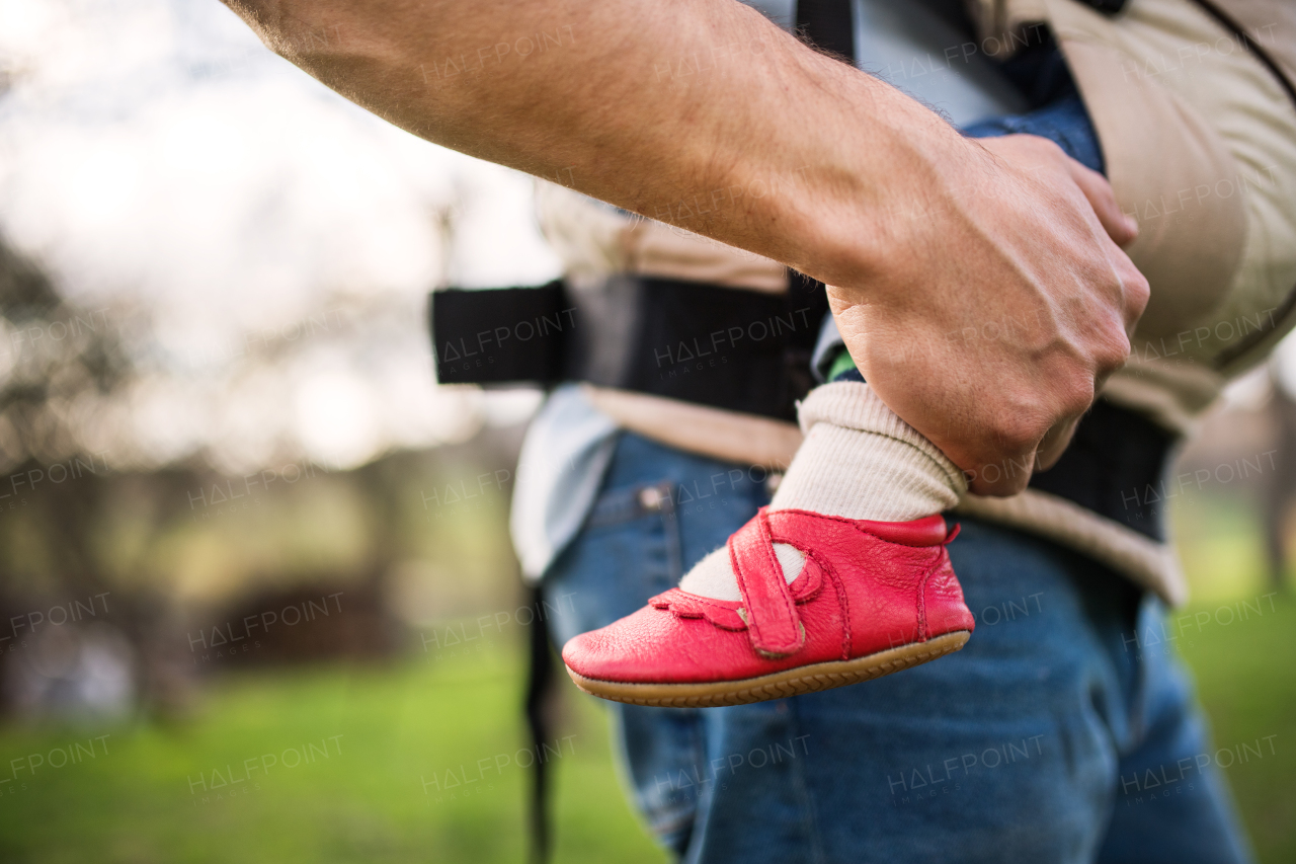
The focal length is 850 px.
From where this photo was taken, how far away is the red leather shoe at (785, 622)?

~9 inches.

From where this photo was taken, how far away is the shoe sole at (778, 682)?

~9 inches.

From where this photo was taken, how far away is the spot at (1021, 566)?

~11 inches.

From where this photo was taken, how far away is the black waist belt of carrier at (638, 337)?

~12 inches.

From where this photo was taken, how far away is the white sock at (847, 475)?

~10 inches.

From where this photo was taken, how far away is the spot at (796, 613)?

~9 inches.

